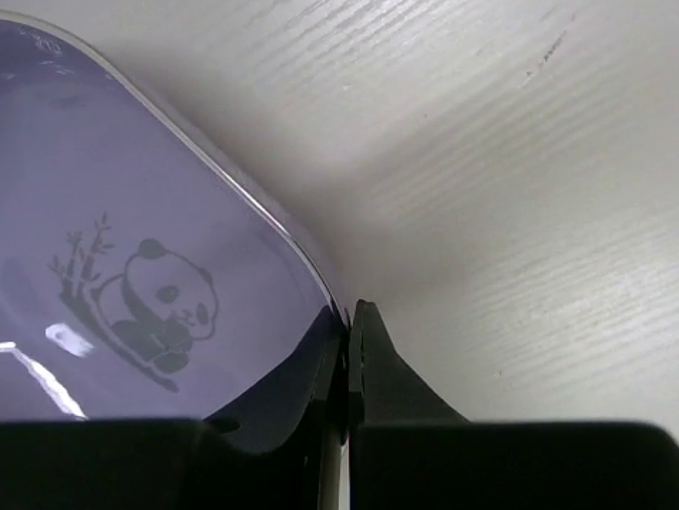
1. Estimate depth: the point at (x=217, y=9). Reply in plain English.
Somewhere near 15.4 cm.
2. How far away from the viewer does the point at (x=133, y=63) sit? Reply in plain English.
About 16.3 cm from the camera.
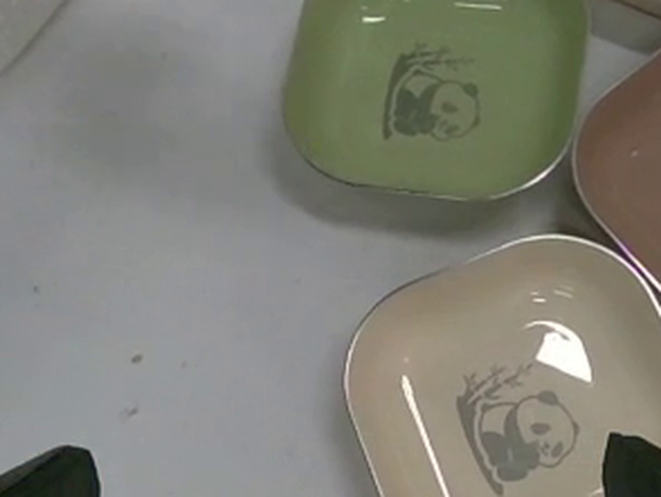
3. Estimate depth: the point at (x=178, y=450). Reply in plain English.
Somewhere near 42.2 cm.
4. How far away from the viewer does the point at (x=230, y=286) sit? Reply in plain English.
About 44.9 cm from the camera.
